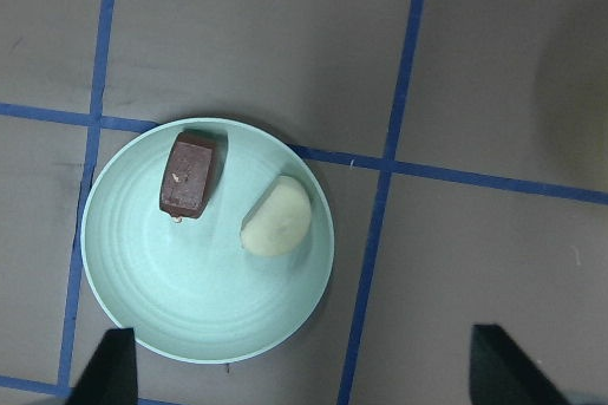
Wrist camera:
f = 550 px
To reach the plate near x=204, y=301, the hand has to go left.
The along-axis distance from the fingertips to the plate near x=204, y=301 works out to twenty-nine centimetres.
